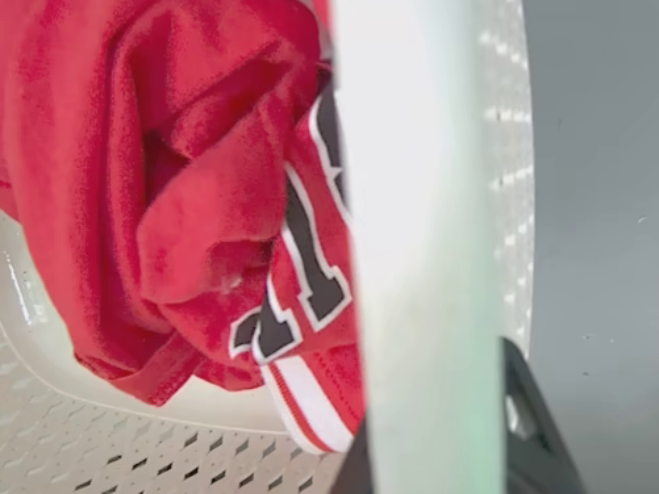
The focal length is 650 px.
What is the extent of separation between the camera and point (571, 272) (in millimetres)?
417

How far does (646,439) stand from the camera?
16.12 inches

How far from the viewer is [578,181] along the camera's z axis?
15.95 inches

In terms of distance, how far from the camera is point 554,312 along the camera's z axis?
0.426 meters

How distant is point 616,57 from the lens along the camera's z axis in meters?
0.382

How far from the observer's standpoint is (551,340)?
430 millimetres

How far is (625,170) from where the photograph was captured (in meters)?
0.390
